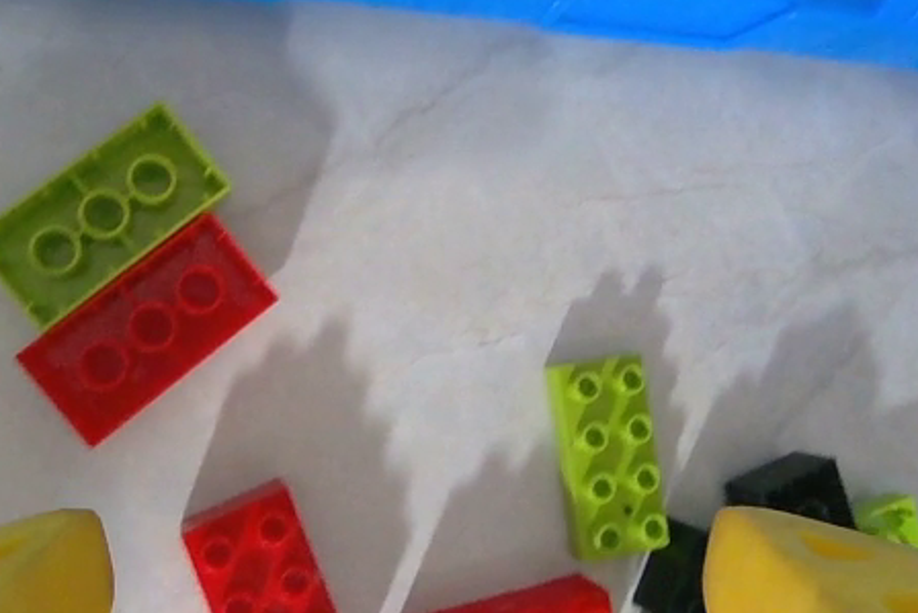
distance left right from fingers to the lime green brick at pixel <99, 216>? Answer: Left: 8.3 centimetres
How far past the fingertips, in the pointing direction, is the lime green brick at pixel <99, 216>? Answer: ~13.4 centimetres
